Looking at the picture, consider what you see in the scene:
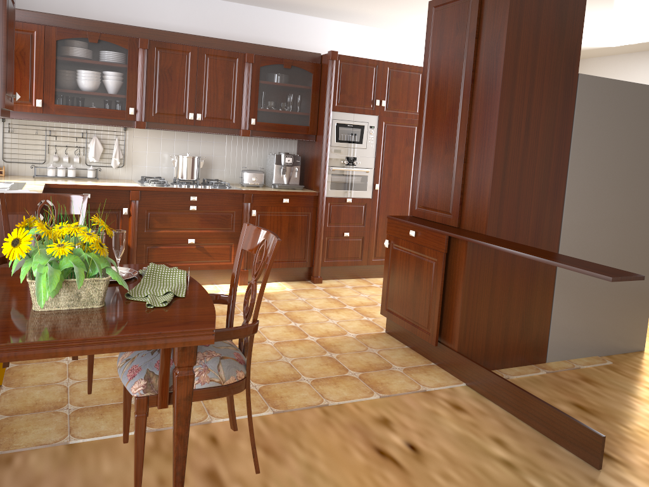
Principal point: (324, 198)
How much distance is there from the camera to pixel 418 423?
2.57 meters

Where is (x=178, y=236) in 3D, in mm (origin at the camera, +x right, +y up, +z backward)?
(-1172, -301, -4496)

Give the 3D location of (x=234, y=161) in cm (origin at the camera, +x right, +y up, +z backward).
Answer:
(-83, 35, -522)

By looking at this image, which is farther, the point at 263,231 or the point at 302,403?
the point at 302,403

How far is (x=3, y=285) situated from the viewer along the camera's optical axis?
64.6 inches

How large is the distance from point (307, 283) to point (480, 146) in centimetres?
232

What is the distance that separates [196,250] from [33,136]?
1594mm

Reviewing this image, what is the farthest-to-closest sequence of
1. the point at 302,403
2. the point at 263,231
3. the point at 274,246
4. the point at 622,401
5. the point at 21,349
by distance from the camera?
1. the point at 622,401
2. the point at 302,403
3. the point at 263,231
4. the point at 274,246
5. the point at 21,349

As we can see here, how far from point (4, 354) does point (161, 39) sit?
3607 millimetres

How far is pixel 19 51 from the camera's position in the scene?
3987 millimetres

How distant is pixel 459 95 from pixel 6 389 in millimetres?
2813

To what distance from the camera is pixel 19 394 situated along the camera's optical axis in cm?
256

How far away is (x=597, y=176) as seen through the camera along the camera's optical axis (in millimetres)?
3430

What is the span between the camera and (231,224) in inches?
184

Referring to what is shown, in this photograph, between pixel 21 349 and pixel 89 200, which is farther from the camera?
pixel 89 200

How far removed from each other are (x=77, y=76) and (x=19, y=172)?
3.19 ft

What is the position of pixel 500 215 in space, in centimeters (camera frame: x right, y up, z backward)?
(99, -9, -314)

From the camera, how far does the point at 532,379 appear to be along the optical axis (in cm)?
318

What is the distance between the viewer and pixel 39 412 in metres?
2.41

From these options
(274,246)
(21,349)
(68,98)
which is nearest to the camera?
(21,349)

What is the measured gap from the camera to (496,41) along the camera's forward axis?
121 inches

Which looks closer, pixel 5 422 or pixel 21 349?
pixel 21 349

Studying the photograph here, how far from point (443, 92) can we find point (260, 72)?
1.86 meters
